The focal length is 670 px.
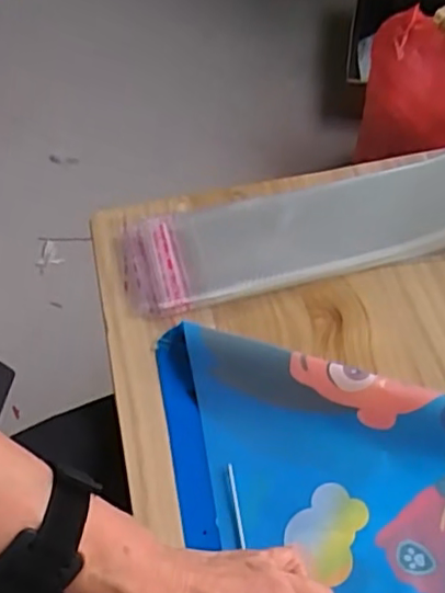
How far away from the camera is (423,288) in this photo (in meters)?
0.55

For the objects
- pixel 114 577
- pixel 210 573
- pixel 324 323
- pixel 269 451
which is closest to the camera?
pixel 114 577

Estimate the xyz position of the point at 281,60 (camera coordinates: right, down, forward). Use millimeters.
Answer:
(150, -575, 1768)

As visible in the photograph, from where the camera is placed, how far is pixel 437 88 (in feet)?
3.59

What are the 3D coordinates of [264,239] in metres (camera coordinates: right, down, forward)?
(0.037, -0.048, 0.595)

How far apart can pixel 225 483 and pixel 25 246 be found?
39.13 inches

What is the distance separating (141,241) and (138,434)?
19.1 cm

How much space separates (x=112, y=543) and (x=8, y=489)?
60mm

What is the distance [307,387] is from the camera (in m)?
0.49

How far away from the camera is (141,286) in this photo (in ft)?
1.91

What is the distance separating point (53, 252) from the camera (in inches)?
52.07

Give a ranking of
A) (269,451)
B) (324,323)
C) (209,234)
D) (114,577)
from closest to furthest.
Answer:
(114,577) < (269,451) < (324,323) < (209,234)

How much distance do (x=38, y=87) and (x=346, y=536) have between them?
187.2cm

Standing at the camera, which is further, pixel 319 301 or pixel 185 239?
pixel 185 239

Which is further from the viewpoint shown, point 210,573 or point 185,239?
point 185,239

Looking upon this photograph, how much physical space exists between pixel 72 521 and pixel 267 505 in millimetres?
172

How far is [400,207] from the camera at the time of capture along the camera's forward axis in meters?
0.59

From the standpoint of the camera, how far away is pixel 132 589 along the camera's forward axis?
1.074 ft

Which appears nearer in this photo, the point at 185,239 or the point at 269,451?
the point at 269,451

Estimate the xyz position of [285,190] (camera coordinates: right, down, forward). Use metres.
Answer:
(0.059, -0.095, 0.635)

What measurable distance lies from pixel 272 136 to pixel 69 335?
0.75 metres

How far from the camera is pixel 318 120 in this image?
60.88 inches

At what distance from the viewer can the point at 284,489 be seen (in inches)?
18.08
